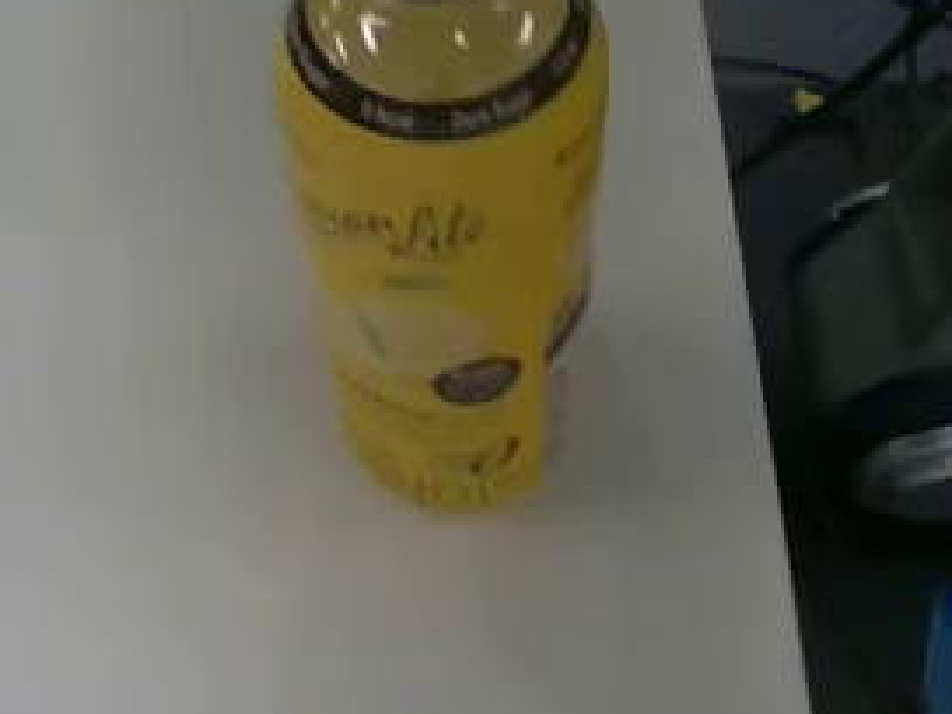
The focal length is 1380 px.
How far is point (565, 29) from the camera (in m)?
0.238
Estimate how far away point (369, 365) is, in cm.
30.7
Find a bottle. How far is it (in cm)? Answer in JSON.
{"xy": [442, 106], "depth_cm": 23.2}
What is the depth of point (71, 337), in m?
0.404
